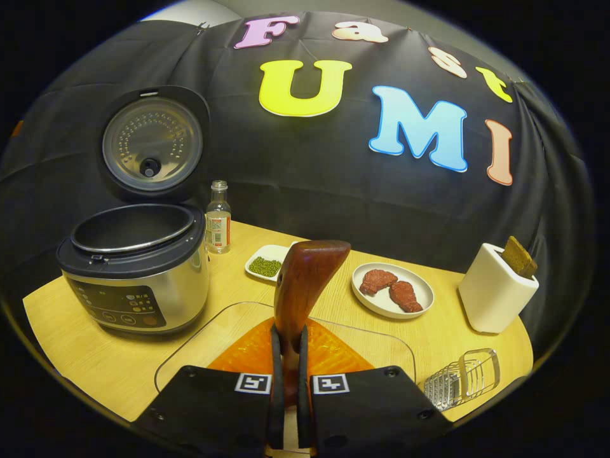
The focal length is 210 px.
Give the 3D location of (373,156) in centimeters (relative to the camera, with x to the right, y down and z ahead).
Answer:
(22.6, -26.8, 60.1)

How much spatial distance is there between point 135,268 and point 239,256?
363 millimetres

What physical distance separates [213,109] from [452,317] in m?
1.085

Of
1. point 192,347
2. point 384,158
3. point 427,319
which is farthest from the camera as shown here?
point 384,158

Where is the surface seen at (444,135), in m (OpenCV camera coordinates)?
(0.502, -0.373, 0.519)

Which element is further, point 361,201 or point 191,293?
point 361,201

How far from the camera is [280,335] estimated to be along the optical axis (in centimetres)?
10.4

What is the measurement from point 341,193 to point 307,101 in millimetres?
383

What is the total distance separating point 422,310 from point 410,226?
382 mm

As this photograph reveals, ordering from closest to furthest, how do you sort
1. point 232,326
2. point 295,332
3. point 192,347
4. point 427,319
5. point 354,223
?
point 295,332, point 192,347, point 232,326, point 427,319, point 354,223

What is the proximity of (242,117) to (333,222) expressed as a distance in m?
0.549

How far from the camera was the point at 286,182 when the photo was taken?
67.9cm

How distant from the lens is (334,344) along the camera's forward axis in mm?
96

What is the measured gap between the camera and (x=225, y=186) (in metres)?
0.446

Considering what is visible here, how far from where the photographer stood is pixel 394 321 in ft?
1.107

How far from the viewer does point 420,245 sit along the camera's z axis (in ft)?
2.171

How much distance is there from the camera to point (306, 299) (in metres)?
0.096

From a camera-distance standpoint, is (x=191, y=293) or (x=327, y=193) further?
(x=327, y=193)

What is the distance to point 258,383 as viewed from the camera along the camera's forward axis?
0.184ft

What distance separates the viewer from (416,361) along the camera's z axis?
0.760 ft

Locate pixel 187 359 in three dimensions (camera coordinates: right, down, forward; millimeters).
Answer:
(-159, 206, 192)

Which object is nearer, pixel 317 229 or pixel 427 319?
pixel 427 319
